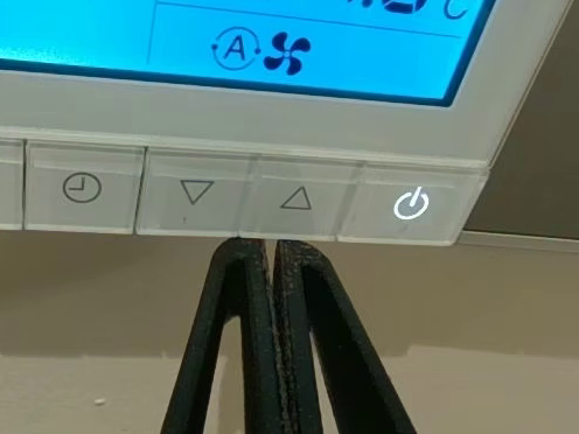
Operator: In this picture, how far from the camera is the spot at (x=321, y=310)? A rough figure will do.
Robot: 12 cm
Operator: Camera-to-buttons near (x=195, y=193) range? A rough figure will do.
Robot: 11 cm
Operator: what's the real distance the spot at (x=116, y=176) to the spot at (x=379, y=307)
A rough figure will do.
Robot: 7 cm
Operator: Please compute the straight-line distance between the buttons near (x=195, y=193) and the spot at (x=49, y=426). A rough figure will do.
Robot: 8 cm
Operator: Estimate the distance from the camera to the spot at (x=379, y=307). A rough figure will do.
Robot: 16 cm
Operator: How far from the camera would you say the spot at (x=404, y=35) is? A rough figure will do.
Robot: 11 cm
